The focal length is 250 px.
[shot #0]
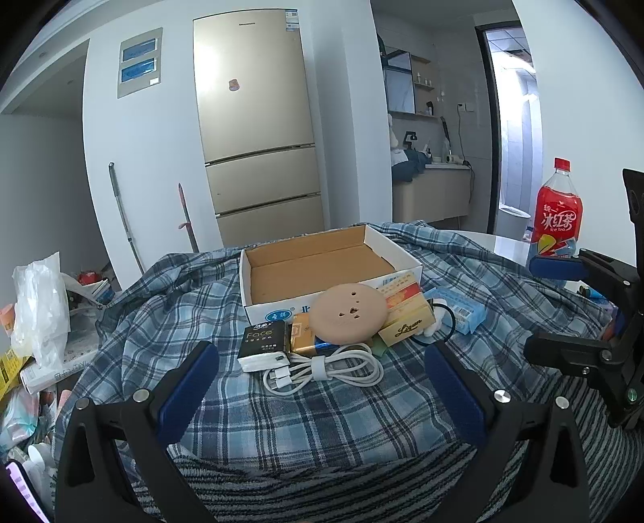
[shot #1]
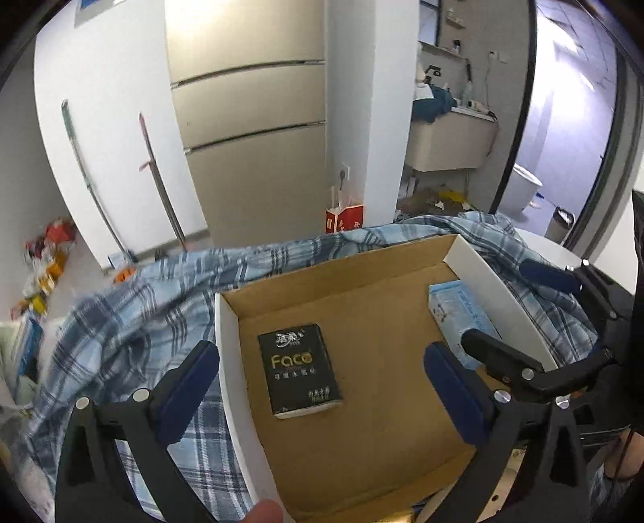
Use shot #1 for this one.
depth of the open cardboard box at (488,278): 20.3 cm
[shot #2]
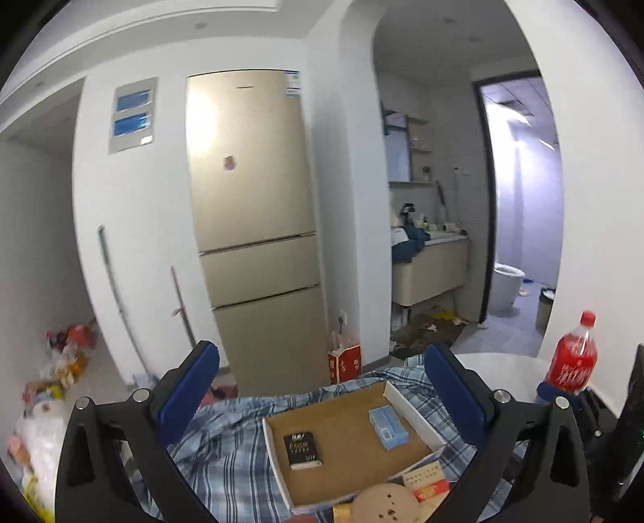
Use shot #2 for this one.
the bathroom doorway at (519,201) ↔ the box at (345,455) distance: 377.1 cm
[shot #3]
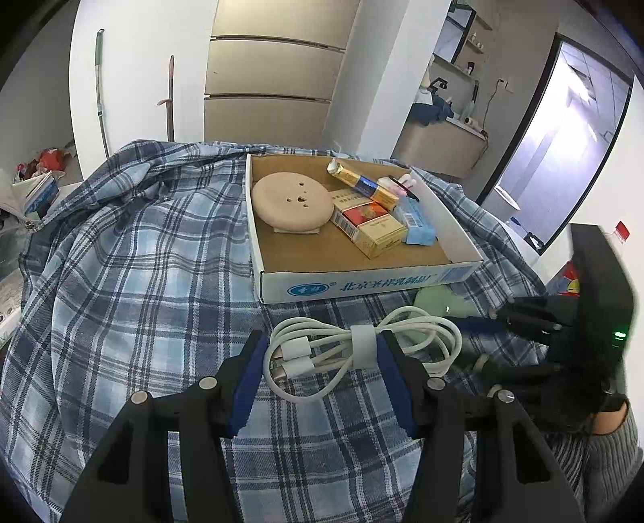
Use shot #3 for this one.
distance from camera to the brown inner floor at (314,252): 24.2 cm
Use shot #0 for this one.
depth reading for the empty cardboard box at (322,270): 42.0 cm
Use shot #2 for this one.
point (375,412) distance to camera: 38.1 cm
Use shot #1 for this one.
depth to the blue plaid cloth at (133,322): 16.4 cm
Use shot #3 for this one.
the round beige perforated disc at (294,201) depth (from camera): 23.0 cm
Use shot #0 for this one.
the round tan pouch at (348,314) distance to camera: 24.5 cm
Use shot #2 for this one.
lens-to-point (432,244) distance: 151.6 cm
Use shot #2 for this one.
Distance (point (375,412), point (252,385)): 100.7 cm
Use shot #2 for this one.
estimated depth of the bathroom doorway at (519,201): 256.5 cm
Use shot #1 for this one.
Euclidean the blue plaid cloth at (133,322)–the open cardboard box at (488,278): 33.1 cm
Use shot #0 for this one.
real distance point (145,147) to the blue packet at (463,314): 181.6 cm
